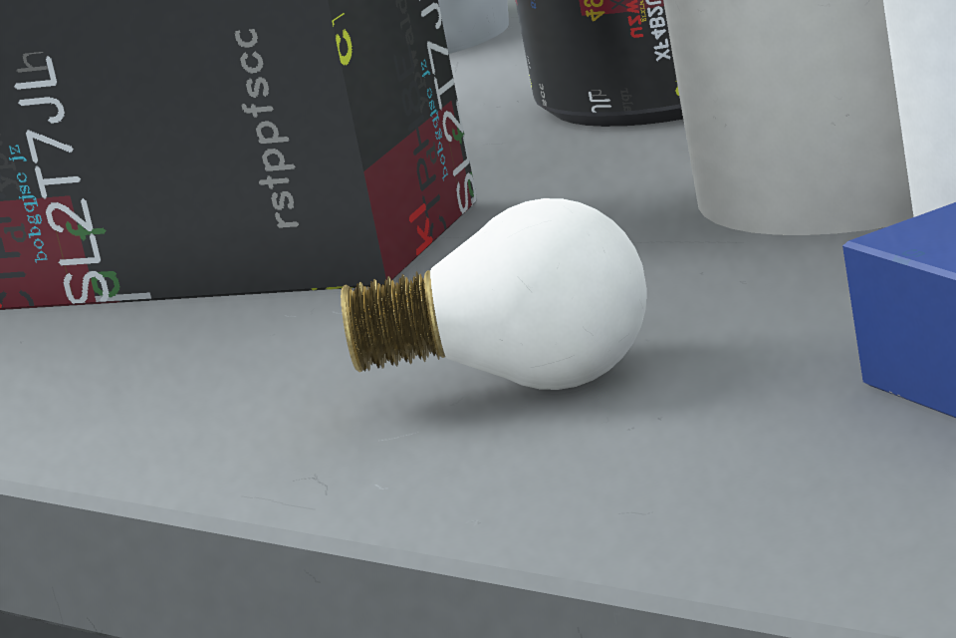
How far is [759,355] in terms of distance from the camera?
480mm

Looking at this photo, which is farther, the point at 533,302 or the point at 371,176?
the point at 371,176

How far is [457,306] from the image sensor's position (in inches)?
18.53

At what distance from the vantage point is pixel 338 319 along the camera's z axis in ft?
1.797

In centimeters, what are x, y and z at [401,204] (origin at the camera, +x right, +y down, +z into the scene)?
(-1.7, -2.5, 57.1)

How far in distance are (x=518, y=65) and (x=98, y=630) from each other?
291 mm

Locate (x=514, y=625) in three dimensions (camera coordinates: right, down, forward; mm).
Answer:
(6, 48, 412)

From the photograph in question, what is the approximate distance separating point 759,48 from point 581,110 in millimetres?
125

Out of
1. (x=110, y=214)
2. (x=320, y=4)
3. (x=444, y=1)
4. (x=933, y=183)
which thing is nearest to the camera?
(x=933, y=183)

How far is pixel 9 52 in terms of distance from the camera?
1.884 feet

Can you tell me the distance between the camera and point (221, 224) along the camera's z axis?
22.49 inches

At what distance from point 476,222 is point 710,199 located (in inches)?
2.43

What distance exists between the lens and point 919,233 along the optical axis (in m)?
0.443

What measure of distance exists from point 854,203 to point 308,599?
15.8cm

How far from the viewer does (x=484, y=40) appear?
2.532ft

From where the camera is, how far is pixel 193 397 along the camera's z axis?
51.8 centimetres

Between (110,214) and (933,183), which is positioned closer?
(933,183)
